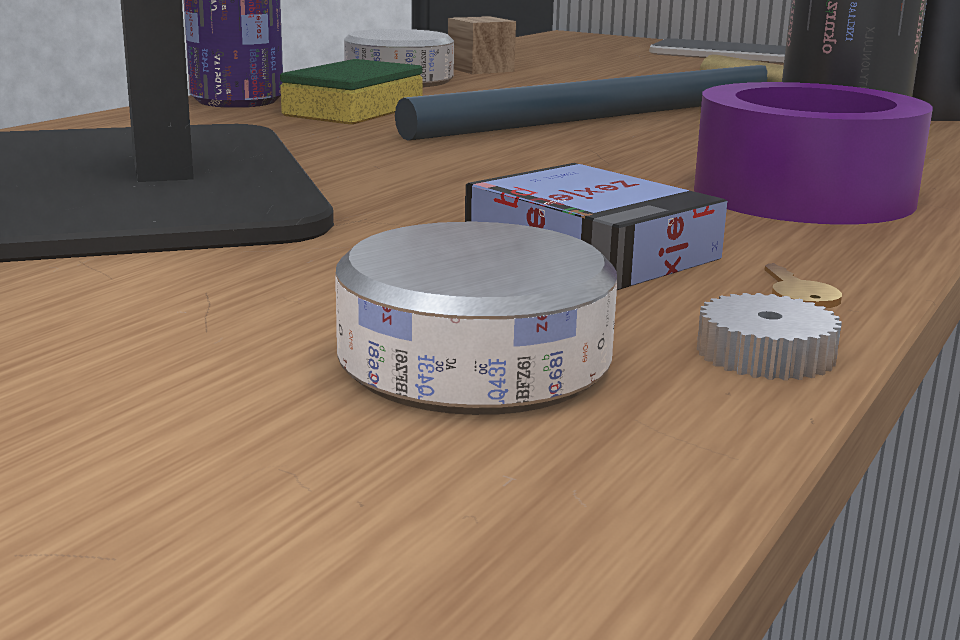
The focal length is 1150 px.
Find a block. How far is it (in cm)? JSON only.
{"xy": [483, 44], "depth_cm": 93.7}
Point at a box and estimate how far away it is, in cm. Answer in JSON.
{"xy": [608, 216], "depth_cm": 43.1}
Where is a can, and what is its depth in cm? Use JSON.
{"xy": [406, 51], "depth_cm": 85.3}
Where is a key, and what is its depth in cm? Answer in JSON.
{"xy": [802, 288], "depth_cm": 42.7}
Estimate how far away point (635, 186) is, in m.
0.48
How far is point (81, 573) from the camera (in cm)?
24.4
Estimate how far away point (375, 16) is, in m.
3.79
